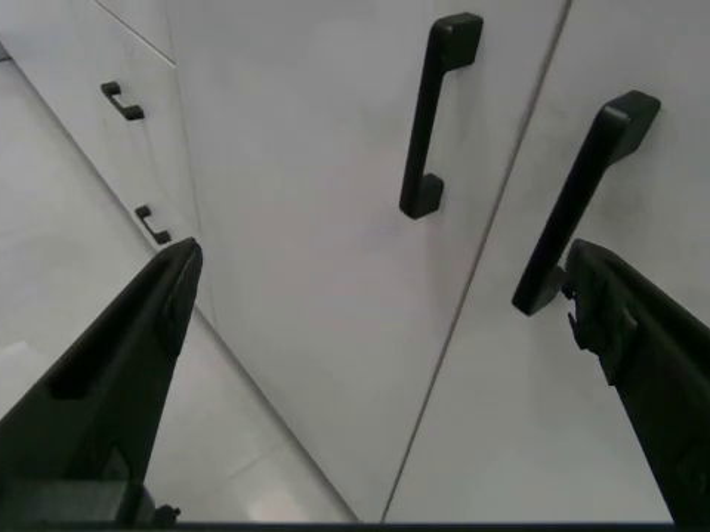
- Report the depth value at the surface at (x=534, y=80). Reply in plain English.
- The camera's distance to the surface at (x=534, y=80) comes out to 186 millimetres.
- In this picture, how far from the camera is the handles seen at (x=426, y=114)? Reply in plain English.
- The estimated depth of the handles seen at (x=426, y=114) from the camera is 208 millimetres.
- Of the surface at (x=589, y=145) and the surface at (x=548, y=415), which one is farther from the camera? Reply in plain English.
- When the surface at (x=548, y=415) and the surface at (x=589, y=145) are compared by camera distance, the farther is the surface at (x=548, y=415).
